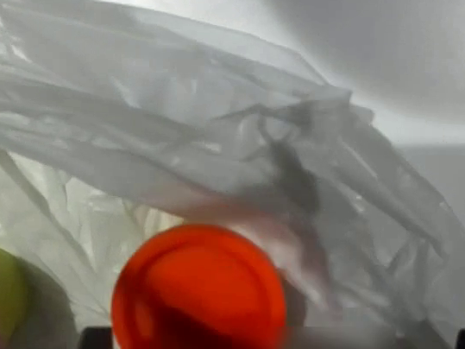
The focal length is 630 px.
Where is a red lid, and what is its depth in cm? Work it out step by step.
Position in the image: (199, 299)
Opposite edges: (111, 309), (285, 309)
Size in pixels = 285 − 111 = 174 px
Physical size ≈ 5.0 cm
Distance from the camera = focal length × physical size ÷ size in pixels = 630 × 5.0 ÷ 174 = 18.1 cm
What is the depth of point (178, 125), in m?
0.17
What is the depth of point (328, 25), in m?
0.21
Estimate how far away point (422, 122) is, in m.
0.21
